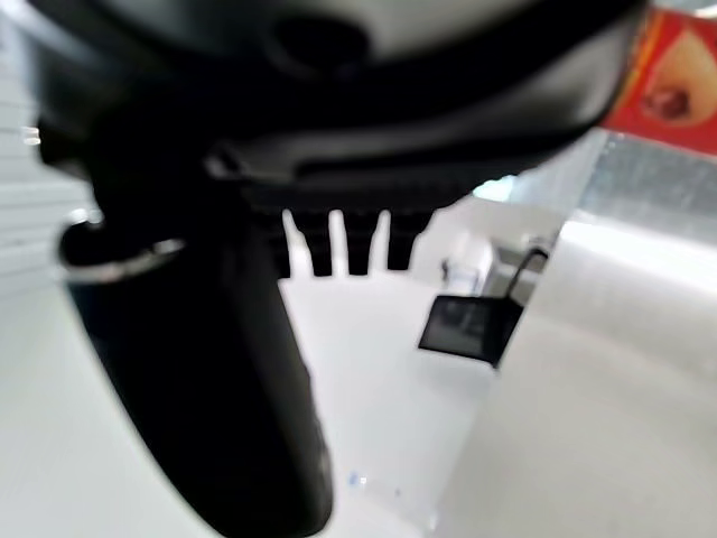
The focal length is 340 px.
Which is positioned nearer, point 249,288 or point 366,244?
point 249,288

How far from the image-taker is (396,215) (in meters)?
0.145

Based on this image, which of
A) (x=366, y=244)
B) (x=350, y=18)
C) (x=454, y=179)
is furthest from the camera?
(x=366, y=244)

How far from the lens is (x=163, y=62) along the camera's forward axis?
0.139 feet

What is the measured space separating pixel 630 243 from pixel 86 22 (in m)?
0.511

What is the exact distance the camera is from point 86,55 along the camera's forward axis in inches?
1.65

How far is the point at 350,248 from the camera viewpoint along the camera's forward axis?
17.7 centimetres

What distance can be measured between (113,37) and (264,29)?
0.72 inches

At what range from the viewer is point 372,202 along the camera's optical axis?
76mm

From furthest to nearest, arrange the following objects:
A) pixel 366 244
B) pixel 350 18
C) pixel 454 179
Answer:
1. pixel 366 244
2. pixel 454 179
3. pixel 350 18

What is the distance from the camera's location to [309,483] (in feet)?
0.223

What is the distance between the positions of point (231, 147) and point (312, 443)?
0.189 ft

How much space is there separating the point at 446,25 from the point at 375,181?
2.6 centimetres

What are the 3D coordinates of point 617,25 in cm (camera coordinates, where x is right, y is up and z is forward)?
(3.4, 3.3, 4.3)

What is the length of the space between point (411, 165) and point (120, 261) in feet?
0.157

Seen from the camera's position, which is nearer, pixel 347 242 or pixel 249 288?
pixel 249 288

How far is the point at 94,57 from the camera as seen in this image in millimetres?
42

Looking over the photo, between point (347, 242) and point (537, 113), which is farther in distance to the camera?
point (347, 242)

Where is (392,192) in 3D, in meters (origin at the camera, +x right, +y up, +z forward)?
(0.007, 0.018, 0.069)

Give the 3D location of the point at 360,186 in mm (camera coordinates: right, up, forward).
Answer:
(1, 18, 66)

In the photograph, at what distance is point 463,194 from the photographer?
0.244ft

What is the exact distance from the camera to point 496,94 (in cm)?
4.7
